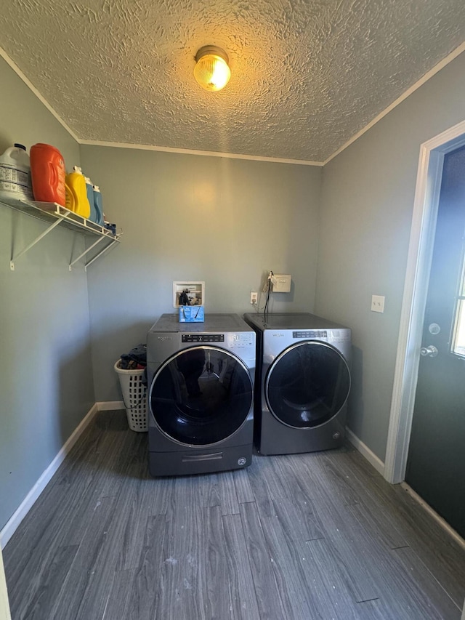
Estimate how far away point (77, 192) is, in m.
1.358
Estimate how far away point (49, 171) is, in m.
1.096
